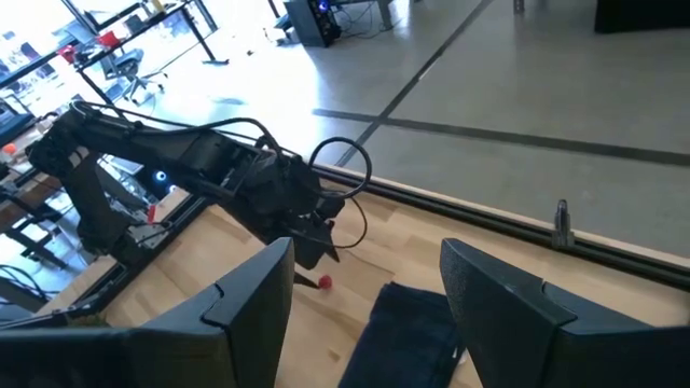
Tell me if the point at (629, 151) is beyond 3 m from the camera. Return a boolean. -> False
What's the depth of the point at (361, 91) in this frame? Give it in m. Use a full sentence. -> The estimated depth of the point at (361, 91) from the camera is 2.8 m.
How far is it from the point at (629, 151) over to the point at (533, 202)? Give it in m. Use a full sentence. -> The segment joining the point at (629, 151) and the point at (533, 202) has a length of 0.5 m.
